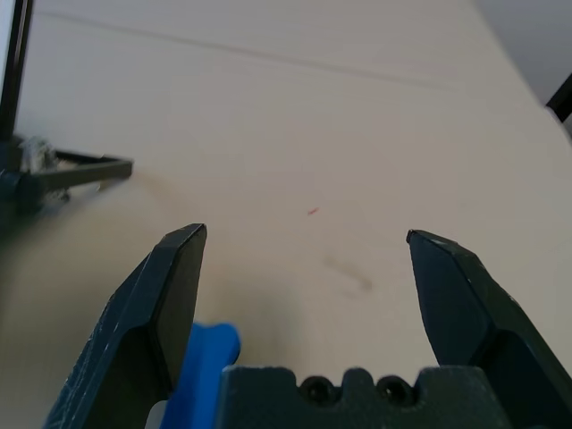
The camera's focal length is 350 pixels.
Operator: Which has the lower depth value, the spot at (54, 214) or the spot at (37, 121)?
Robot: the spot at (54, 214)
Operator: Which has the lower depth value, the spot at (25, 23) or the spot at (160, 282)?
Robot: the spot at (160, 282)
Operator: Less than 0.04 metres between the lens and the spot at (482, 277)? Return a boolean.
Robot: false
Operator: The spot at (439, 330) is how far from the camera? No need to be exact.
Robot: 0.10 metres
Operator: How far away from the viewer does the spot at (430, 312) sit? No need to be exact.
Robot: 0.10 metres
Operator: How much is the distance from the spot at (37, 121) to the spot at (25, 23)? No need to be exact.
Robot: 0.13 metres
